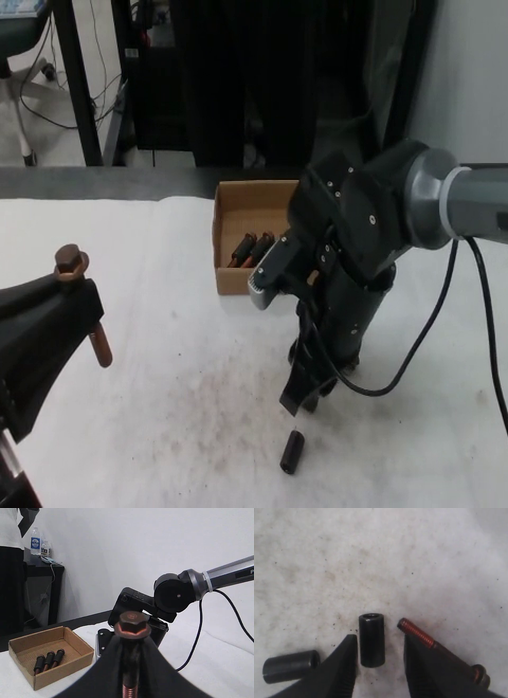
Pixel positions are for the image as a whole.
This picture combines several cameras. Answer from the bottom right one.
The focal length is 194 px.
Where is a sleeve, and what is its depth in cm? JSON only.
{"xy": [372, 639], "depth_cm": 13.2}
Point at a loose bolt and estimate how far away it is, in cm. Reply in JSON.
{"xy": [438, 648], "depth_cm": 13.9}
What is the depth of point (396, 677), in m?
0.152
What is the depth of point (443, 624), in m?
0.147
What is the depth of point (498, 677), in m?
0.153
